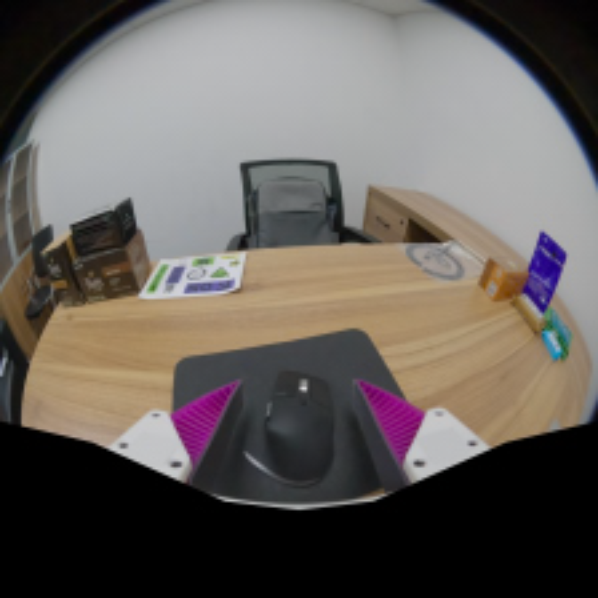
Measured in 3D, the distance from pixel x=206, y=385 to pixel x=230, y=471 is 4.1 inches.
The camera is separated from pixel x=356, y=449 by 7.3 inches.
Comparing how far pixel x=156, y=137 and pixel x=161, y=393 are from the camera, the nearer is pixel x=161, y=393.
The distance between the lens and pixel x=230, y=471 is 6.4 inches.
